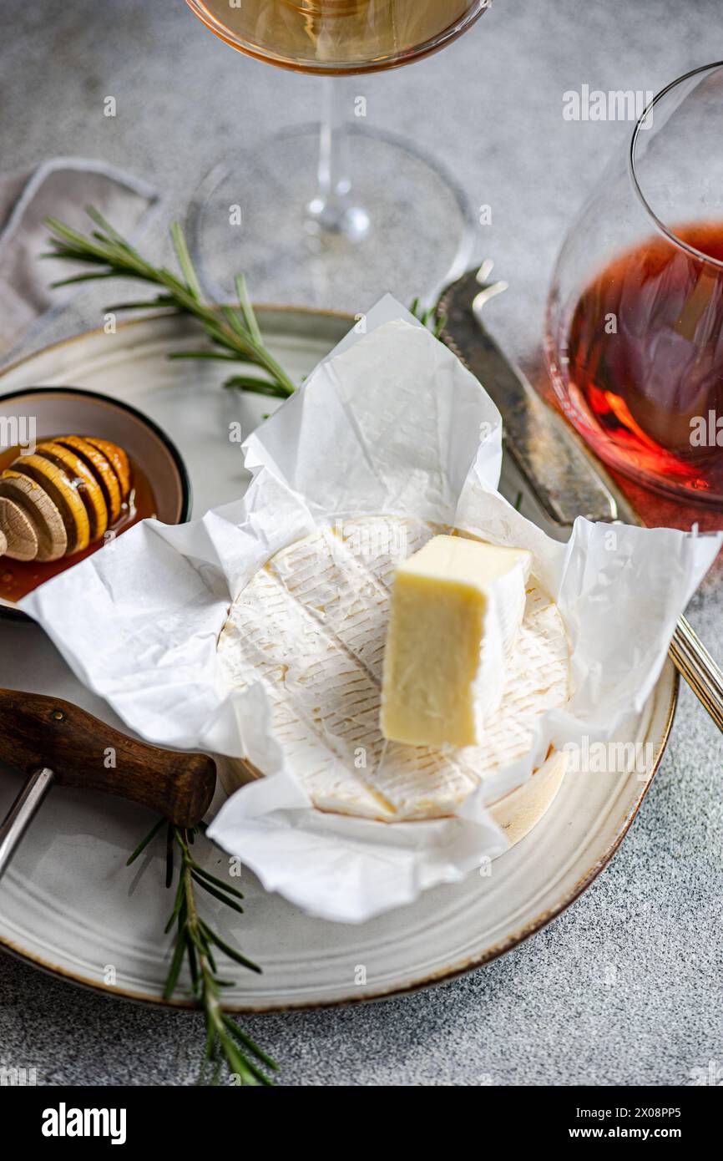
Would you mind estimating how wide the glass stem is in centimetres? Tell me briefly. 0.9 cm, roughly.
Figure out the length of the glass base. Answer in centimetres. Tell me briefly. Around 8.3 cm long.
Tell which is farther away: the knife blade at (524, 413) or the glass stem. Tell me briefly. Farther: the glass stem
